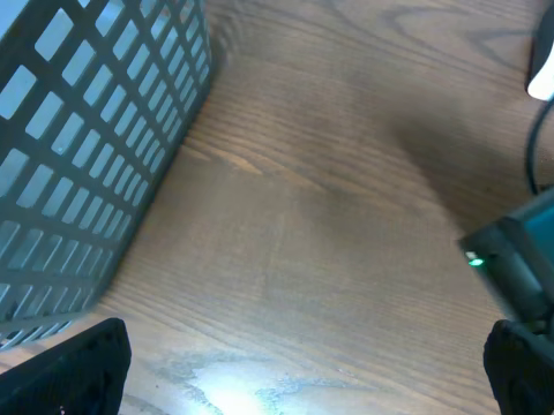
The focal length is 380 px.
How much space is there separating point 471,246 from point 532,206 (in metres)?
0.040

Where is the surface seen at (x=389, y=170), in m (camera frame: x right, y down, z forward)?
(0.127, -0.042, 0.416)

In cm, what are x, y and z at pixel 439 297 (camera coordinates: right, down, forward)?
(16.8, 9.4, 37.6)

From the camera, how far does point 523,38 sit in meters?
0.450

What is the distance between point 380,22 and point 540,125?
23.3 centimetres

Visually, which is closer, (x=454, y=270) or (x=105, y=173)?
(x=105, y=173)

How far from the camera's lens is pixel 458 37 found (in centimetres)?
45.6

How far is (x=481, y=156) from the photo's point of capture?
413 millimetres

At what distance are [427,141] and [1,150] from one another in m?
0.388

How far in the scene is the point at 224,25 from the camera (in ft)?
1.576

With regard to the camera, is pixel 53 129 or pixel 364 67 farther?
pixel 364 67

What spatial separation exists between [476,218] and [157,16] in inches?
14.14

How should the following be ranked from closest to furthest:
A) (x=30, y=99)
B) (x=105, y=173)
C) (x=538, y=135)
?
(x=30, y=99)
(x=105, y=173)
(x=538, y=135)

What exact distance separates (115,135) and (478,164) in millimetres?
370

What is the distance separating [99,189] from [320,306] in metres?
0.230

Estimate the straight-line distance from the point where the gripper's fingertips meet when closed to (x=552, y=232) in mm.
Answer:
142

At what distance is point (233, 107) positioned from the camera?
449 mm

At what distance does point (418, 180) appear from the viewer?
16.15 inches

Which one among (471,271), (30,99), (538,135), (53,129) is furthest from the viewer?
(538,135)

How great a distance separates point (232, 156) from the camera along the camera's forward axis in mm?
432

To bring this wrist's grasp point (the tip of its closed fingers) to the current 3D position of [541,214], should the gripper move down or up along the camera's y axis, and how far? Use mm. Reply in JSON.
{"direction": "up", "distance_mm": 30}

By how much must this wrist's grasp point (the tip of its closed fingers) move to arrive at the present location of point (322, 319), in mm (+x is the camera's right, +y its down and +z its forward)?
(40, 81, 284)

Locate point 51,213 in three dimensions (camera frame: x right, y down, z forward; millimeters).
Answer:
(-144, 4, 250)

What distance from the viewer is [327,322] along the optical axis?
378 millimetres

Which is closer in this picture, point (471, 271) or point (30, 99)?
point (30, 99)

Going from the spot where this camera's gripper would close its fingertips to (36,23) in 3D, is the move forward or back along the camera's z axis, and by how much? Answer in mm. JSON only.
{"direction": "forward", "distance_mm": 86}

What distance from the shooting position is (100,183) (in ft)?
0.957
